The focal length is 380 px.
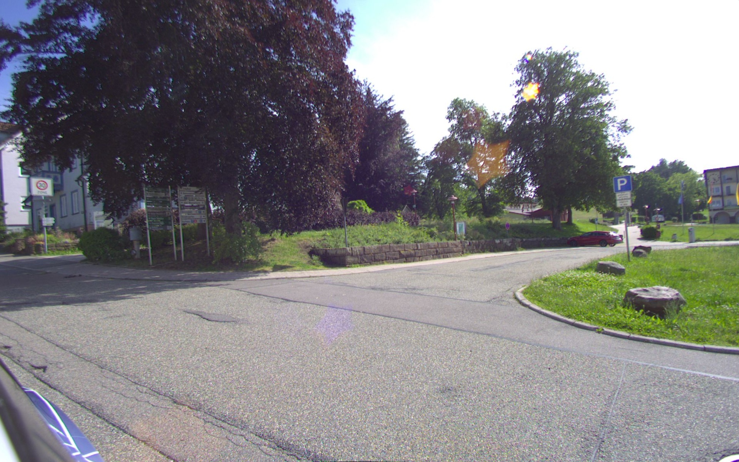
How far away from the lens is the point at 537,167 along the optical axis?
39267 mm

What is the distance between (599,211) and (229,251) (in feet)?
147

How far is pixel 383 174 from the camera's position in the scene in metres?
62.0

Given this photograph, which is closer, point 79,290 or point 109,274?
point 79,290

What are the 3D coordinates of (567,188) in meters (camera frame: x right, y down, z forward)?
(21.63, -4.20, 40.72)

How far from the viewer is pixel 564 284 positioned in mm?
8394

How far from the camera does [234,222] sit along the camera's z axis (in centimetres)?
1642

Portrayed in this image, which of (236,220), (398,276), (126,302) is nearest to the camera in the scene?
(126,302)

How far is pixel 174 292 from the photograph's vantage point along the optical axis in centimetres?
916

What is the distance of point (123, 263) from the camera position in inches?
547

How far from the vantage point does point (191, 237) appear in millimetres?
18694

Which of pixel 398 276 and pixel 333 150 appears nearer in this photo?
pixel 398 276

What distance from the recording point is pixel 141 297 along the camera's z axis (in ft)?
27.8

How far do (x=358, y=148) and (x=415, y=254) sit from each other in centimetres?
693

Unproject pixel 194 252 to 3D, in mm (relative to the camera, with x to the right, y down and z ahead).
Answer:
(-6730, 892, 15247)

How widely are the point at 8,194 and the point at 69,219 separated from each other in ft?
47.6

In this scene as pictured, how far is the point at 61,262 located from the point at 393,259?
1371cm

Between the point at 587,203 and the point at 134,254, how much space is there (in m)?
47.9

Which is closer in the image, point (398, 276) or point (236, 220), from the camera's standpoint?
point (398, 276)

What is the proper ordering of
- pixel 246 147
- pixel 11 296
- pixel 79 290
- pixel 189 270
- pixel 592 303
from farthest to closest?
pixel 246 147
pixel 189 270
pixel 79 290
pixel 11 296
pixel 592 303

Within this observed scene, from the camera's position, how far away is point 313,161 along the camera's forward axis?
41.2 ft

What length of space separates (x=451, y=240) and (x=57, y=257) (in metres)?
21.3

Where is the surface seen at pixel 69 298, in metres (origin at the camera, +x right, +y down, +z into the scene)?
(-6.38, 1.45, 8.33)
